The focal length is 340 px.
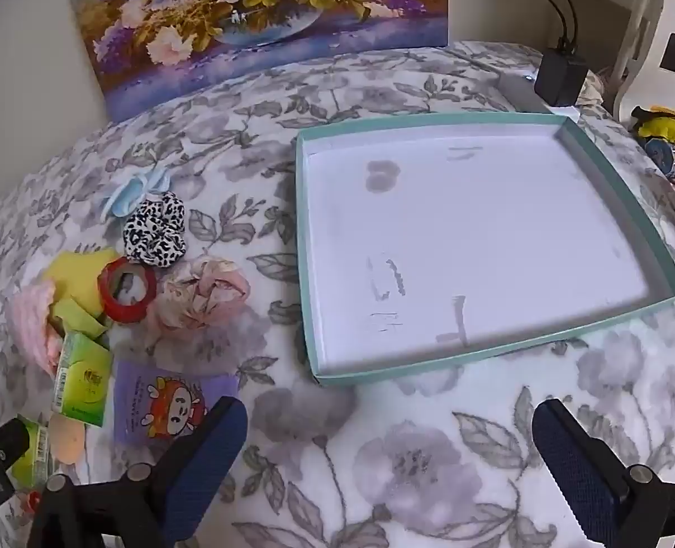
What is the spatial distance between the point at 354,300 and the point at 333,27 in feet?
1.486

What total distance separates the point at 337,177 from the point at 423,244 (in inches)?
4.16

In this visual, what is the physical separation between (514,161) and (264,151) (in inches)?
10.14

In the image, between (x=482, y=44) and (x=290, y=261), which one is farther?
(x=482, y=44)

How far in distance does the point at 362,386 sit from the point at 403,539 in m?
0.099

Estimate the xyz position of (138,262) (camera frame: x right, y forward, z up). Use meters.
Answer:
(-0.166, 0.250, 0.012)

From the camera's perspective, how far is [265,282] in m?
0.258

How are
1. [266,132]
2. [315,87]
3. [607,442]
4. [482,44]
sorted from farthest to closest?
[482,44] → [315,87] → [266,132] → [607,442]

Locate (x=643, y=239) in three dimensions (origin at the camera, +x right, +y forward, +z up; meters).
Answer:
(0.267, 0.213, 0.038)

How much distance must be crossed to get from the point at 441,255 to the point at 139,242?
0.236 m

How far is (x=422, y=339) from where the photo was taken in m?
0.214

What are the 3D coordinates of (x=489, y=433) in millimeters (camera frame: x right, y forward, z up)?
(90, 176, -96)

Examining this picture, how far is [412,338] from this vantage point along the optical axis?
21.5cm

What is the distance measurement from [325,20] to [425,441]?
0.557 metres

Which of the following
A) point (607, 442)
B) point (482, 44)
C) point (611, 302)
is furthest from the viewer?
point (482, 44)

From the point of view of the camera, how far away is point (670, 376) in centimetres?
16.1

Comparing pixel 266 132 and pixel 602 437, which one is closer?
pixel 602 437

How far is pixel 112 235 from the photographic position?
324mm

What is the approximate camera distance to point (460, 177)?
28.7cm

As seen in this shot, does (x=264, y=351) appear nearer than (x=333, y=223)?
Yes

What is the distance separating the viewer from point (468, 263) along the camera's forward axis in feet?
0.782

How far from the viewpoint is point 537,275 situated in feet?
0.737

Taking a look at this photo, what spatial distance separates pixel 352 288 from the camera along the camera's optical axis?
24.1cm
